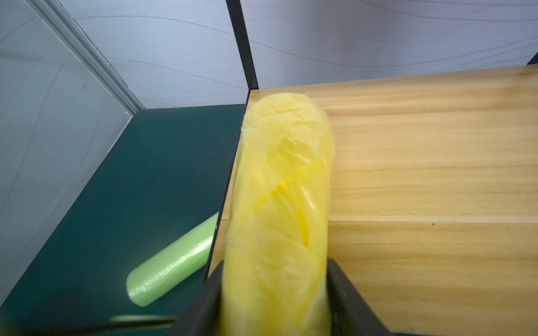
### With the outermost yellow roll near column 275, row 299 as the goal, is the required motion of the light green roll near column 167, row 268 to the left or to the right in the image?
right

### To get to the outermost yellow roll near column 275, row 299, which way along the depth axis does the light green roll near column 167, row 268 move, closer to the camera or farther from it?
closer

